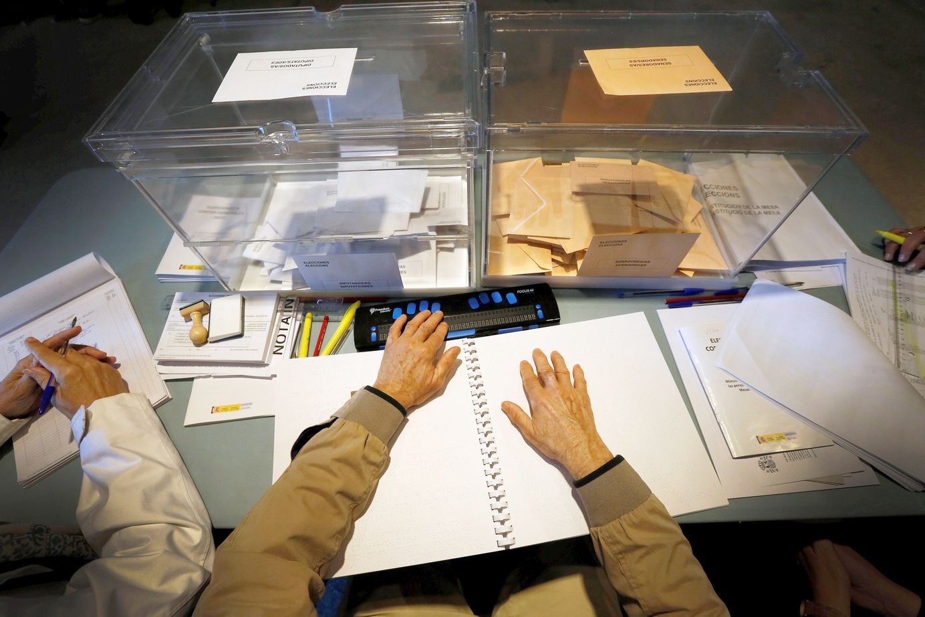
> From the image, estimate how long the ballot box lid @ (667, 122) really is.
I'd put the ballot box lid @ (667, 122) at 47.8 cm.
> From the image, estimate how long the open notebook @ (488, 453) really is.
I'd put the open notebook @ (488, 453) at 48.1 cm.
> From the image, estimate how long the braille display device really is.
I'd put the braille display device at 27.5 cm.
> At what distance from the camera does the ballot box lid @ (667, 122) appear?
I'd estimate 58.6 cm.
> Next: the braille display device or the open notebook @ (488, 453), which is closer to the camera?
The open notebook is closer to the camera.
